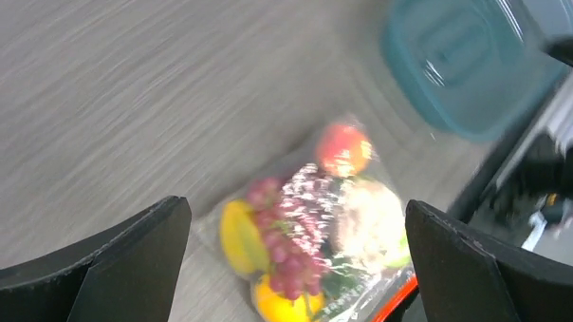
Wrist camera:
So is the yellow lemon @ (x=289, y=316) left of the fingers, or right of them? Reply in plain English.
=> From what I can see, left.
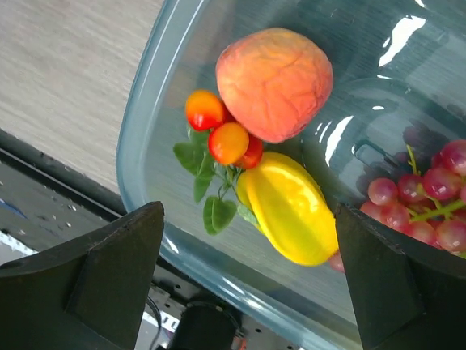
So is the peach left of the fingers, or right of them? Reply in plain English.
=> From what I can see, right.
